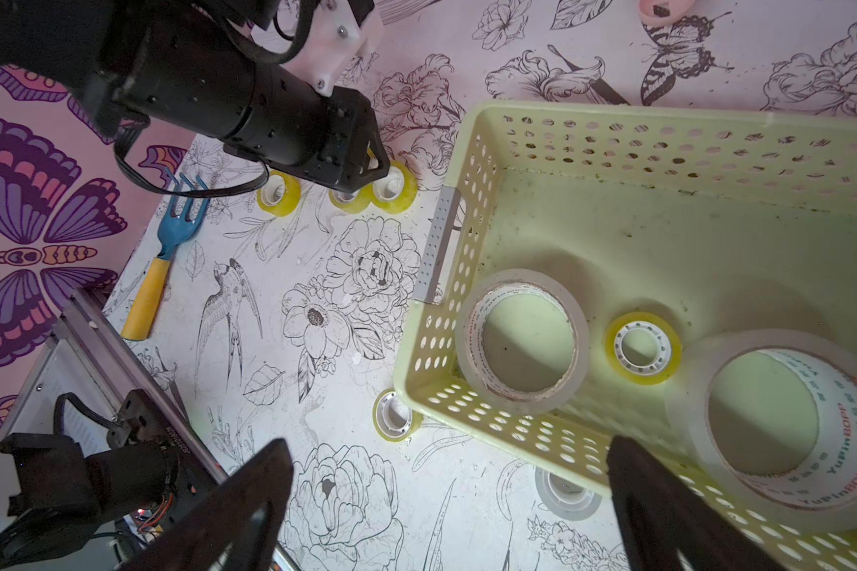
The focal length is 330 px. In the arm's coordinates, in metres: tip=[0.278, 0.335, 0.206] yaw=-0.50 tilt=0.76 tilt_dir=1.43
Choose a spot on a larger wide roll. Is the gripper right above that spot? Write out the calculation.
Larger wide roll: pixel (841, 488)
Going straight down, the gripper lands at: (519, 399)
Offset right in the image ≈ 0.172 m
Offset up in the image ≈ -0.037 m
Image right, in the arm's axes = (cos(yaw), sin(yaw)) = (cos(-0.50), sin(-0.50)) = (0.878, -0.479)
Image up, in the arm's axes = (-sin(yaw), cos(yaw)) = (0.479, 0.878)
Move = offset right × image right + offset up × image up = 0.172 × (0.878, -0.479) + (-0.037) × (0.479, 0.878) = (0.133, -0.115) m
New position = tip + move = (0.278, 0.335) + (0.133, -0.115) = (0.411, 0.220) m
Length of the move = √(0.133² + (-0.115)²) = 0.176 m
Lined up (within 0.02 m)? 0.176 ≥ 0.02, so no
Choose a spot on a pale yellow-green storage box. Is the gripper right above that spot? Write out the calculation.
Pale yellow-green storage box: pixel (730, 222)
Going straight down, the gripper lands at: (519, 399)
Offset right in the image ≈ 0.156 m
Offset up in the image ≈ 0.121 m
Image right, in the arm's axes = (cos(yaw), sin(yaw)) = (cos(-0.50), sin(-0.50)) = (0.878, -0.479)
Image up, in the arm's axes = (-sin(yaw), cos(yaw)) = (0.479, 0.878)
Move = offset right × image right + offset up × image up = 0.156 × (0.878, -0.479) + 0.121 × (0.479, 0.878) = (0.195, 0.032) m
New position = tip + move = (0.278, 0.335) + (0.195, 0.032) = (0.473, 0.367) m
Length of the move = √(0.195² + 0.032²) = 0.198 m
Lined up (within 0.02 m)? 0.198 ≥ 0.02, so no
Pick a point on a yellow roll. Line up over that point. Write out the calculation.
Yellow roll: pixel (651, 373)
Going straight down, the gripper lands at: (519, 399)
Offset right in the image ≈ 0.089 m
Offset up in the image ≈ 0.018 m
Image right, in the arm's axes = (cos(yaw), sin(yaw)) = (cos(-0.50), sin(-0.50)) = (0.878, -0.479)
Image up, in the arm's axes = (-sin(yaw), cos(yaw)) = (0.479, 0.878)
Move = offset right × image right + offset up × image up = 0.089 × (0.878, -0.479) + 0.018 × (0.479, 0.878) = (0.087, -0.027) m
New position = tip + move = (0.278, 0.335) + (0.087, -0.027) = (0.365, 0.308) m
Length of the move = √(0.087² + (-0.027)²) = 0.091 m
Lined up to begin with (within 0.02 m)? 0.091 ≥ 0.02, so no
